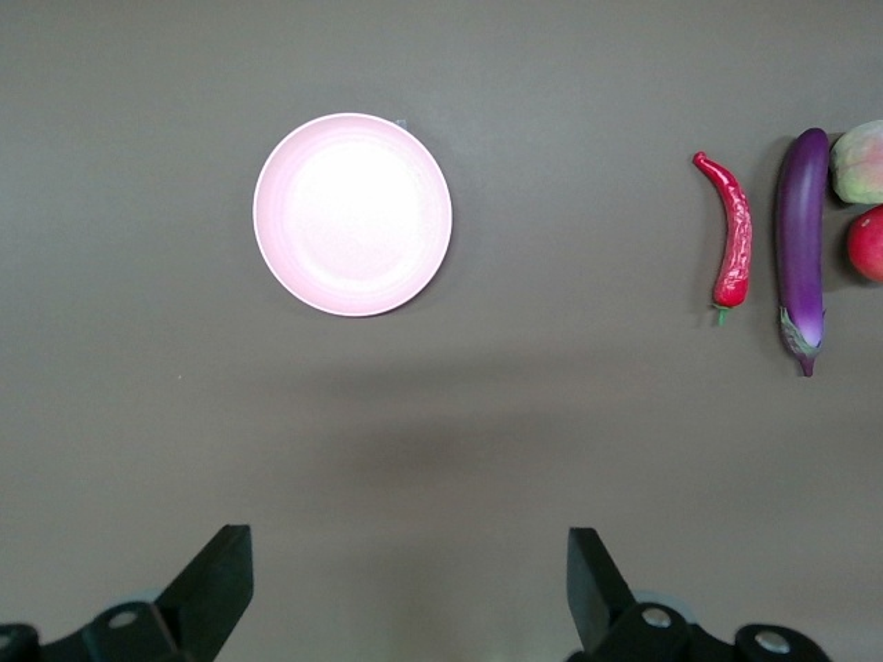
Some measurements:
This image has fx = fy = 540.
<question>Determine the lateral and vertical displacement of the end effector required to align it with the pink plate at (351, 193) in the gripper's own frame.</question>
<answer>8.6 centimeters to the left / 17.3 centimeters up</answer>
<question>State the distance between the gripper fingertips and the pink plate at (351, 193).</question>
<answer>43.8 centimeters</answer>
